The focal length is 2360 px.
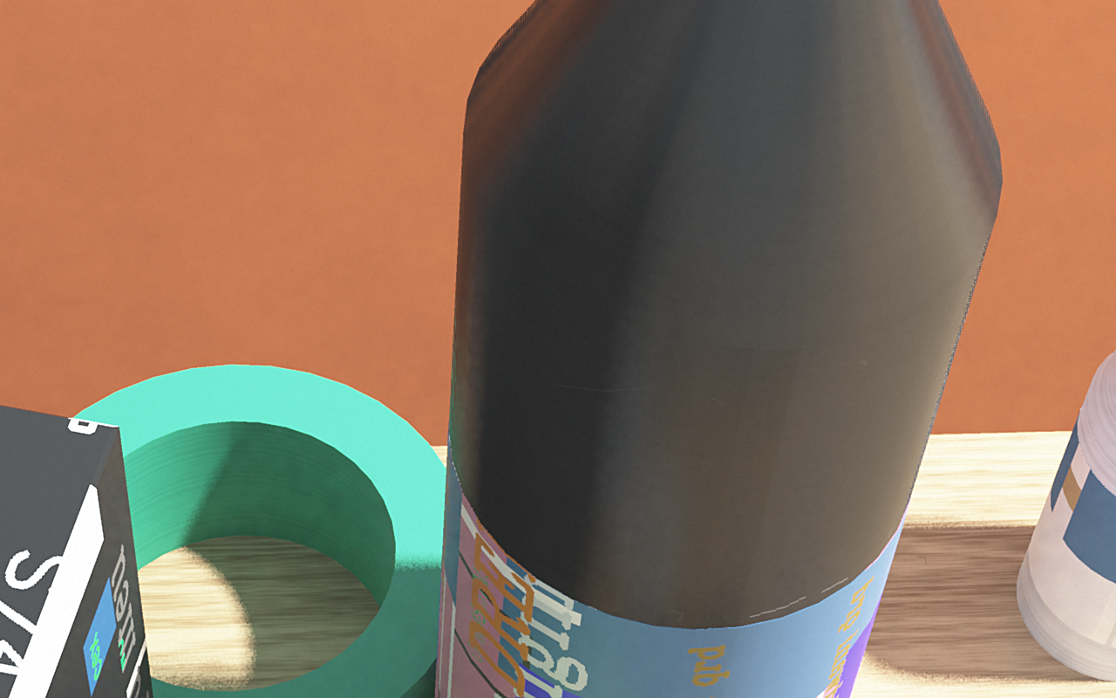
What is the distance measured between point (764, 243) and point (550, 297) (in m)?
0.036

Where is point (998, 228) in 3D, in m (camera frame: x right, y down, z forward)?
(0.189, -0.052, 1.013)

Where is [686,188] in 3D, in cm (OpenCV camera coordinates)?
(1.9, -2.4, 34.8)

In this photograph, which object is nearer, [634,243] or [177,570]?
[634,243]

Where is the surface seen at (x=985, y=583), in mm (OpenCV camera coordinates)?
(111, 61, 616)

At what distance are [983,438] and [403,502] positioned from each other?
176mm

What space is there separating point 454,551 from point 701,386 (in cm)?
10.1

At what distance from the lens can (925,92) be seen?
0.355 metres

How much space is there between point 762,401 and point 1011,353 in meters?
0.736

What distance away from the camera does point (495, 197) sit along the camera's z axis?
1.211 feet

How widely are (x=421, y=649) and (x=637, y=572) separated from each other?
0.141 meters

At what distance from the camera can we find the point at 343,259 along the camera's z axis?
3.267ft

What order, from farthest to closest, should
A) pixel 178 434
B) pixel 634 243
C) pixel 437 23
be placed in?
pixel 437 23 > pixel 178 434 > pixel 634 243

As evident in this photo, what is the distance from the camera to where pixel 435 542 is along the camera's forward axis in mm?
554

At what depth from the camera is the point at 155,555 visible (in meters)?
0.602

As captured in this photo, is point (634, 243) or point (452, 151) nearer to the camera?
point (634, 243)

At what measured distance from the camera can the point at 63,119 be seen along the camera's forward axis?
92.0 centimetres

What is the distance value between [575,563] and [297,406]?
0.181 metres

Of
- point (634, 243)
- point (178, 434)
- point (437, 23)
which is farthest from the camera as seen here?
point (437, 23)

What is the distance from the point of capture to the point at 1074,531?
22.46 inches

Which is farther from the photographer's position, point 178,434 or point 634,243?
point 178,434

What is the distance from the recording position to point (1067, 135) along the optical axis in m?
0.972

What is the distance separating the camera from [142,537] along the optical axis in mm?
593
